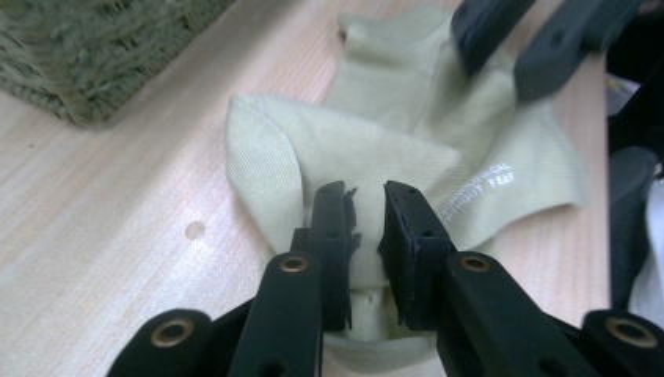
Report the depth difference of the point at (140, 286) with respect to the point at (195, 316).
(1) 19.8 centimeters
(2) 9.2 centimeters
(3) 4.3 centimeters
3
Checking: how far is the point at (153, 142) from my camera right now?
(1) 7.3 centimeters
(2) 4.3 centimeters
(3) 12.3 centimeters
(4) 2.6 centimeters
3
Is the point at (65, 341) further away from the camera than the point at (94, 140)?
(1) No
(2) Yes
1
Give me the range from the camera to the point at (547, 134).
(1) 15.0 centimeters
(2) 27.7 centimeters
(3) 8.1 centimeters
1
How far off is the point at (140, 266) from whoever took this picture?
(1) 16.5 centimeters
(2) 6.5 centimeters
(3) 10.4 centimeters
3
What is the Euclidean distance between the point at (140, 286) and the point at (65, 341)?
2.1 centimeters
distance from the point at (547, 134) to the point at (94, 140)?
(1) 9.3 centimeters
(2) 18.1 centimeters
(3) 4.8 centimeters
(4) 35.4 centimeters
2
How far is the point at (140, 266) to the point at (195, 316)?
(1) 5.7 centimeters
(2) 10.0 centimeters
1
